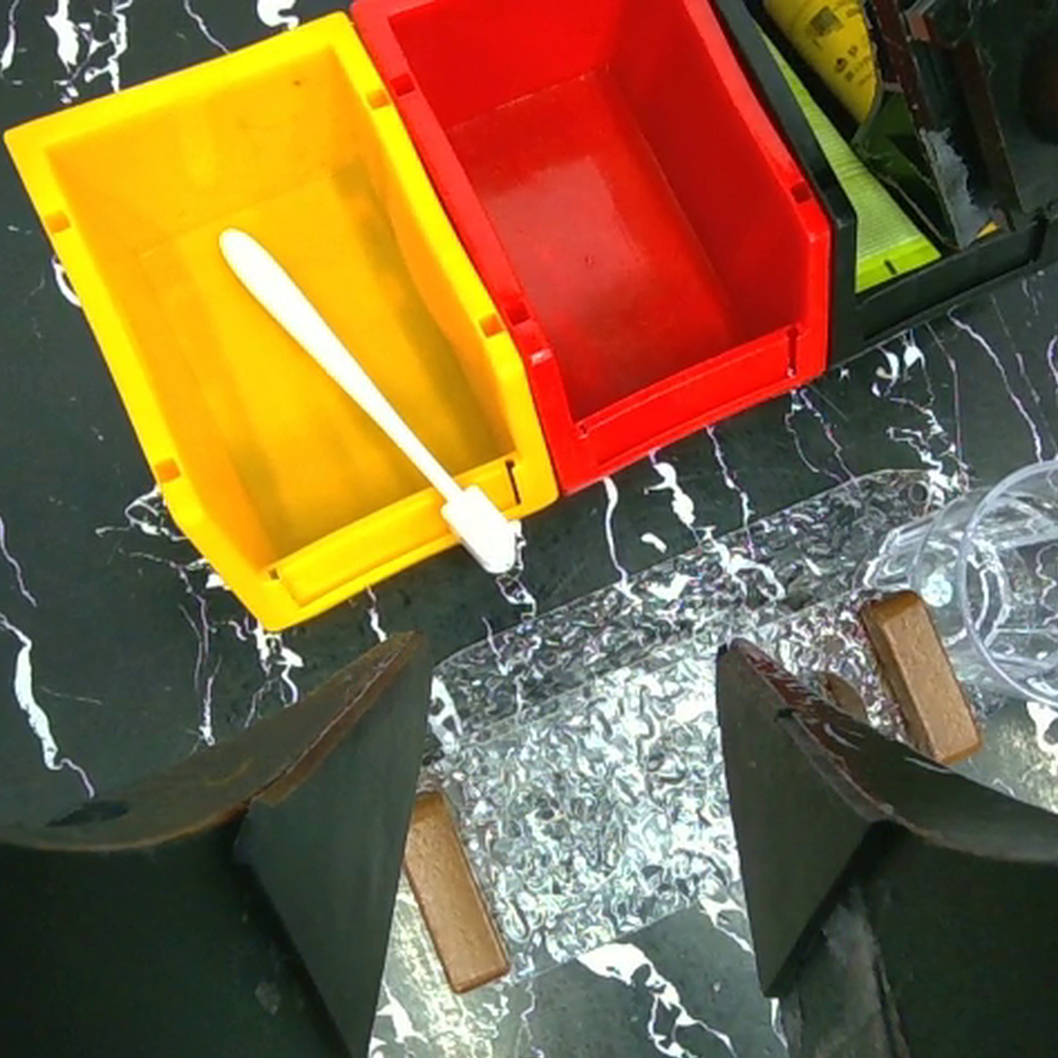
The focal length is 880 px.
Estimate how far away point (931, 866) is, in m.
0.061
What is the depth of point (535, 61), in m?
0.359
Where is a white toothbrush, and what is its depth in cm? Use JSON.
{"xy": [470, 513], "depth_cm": 30.4}
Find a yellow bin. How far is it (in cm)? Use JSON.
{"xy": [276, 139], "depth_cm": 32.8}
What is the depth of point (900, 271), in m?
0.345
